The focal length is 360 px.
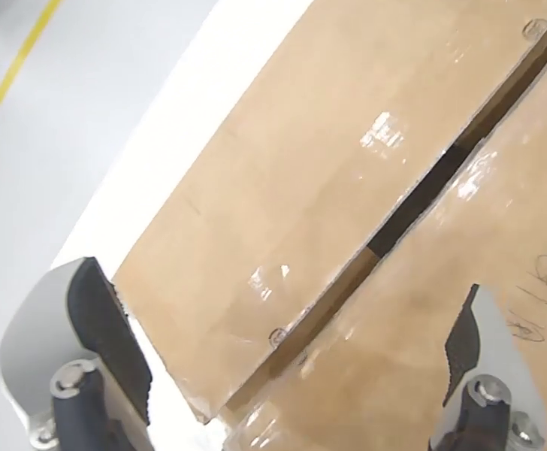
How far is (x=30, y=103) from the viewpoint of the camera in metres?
1.90

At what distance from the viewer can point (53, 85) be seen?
1.84 m

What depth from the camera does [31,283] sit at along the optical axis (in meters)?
1.54

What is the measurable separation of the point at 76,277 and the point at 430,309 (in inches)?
5.51

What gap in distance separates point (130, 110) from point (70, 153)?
366mm

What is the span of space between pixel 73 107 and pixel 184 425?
5.880 feet

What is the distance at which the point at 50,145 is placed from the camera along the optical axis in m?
1.72

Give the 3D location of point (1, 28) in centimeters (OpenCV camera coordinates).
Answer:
(-164.0, -119.3, 225.6)

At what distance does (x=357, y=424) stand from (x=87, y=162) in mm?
1679

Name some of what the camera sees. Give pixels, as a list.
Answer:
- brown cardboard box [347,95]

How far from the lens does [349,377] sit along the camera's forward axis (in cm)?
16.1

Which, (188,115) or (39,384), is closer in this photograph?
(39,384)

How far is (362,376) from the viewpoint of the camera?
6.26 inches

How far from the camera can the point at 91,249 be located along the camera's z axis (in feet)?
1.23

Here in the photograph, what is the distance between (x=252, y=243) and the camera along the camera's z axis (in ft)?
0.65

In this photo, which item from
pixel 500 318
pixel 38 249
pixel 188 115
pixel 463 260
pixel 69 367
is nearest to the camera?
pixel 69 367

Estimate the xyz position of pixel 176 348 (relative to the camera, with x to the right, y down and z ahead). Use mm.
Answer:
(-55, 69, 198)

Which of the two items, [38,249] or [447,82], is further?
[38,249]
